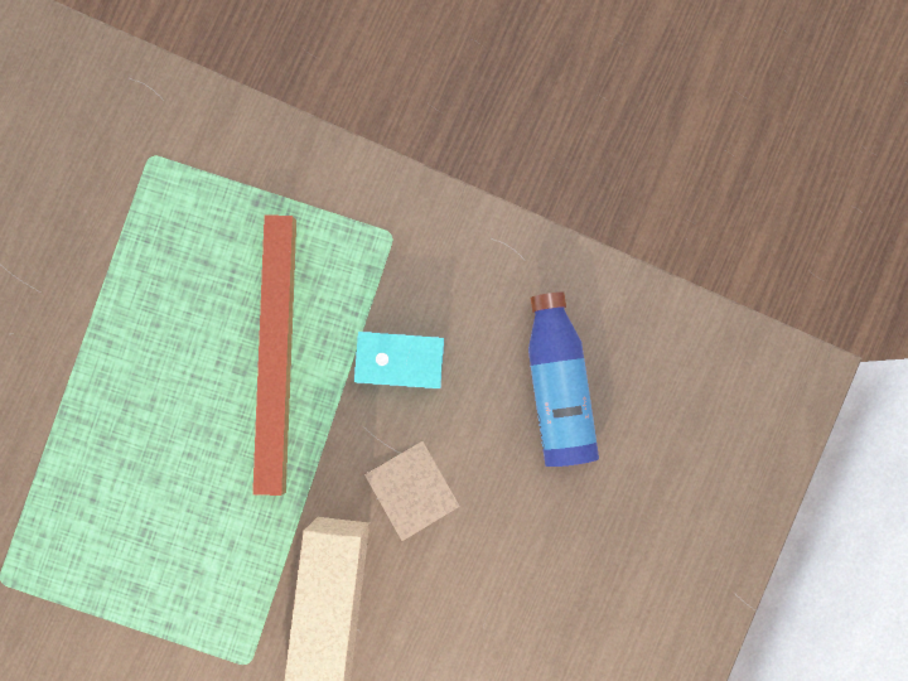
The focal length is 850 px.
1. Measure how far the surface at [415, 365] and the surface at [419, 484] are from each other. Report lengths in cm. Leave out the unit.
11
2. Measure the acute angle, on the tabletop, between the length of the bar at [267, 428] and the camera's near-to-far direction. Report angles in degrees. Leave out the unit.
3
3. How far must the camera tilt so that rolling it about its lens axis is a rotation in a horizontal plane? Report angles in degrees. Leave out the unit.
3
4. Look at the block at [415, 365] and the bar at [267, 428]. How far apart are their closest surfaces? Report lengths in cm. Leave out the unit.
6
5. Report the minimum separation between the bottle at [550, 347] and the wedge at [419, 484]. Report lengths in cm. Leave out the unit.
9
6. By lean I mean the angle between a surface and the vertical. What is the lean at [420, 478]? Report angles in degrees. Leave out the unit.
82
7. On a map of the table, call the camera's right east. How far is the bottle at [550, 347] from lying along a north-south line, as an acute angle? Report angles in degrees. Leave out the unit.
13
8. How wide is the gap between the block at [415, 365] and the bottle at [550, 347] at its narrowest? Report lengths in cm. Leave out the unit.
7
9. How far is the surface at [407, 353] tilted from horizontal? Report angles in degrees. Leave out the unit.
0
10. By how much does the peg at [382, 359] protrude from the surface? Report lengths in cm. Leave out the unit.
1
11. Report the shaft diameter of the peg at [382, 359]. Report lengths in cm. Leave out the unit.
1
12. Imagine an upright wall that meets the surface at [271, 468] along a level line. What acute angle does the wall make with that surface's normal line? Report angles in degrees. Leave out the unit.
0
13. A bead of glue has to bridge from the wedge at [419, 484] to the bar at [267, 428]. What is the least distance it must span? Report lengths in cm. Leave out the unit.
7
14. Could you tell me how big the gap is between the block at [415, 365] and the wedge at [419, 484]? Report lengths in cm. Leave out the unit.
5
